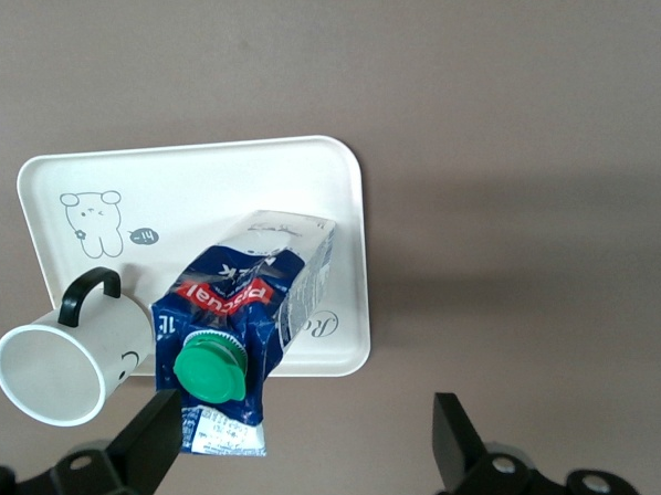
[INFO] camera range gap pixel <11, 132> over pixel <446, 472>: 251 millimetres
[INFO] depth to pixel <177, 320>: 198 millimetres
[INFO] pixel of the cup: <65, 362>
